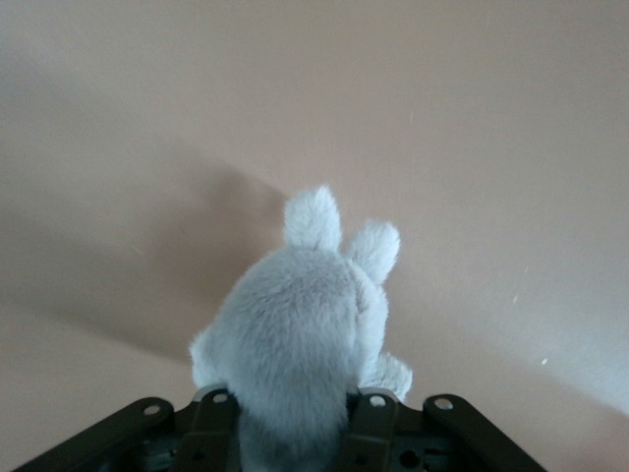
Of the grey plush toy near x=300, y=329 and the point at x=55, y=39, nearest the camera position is the grey plush toy near x=300, y=329.
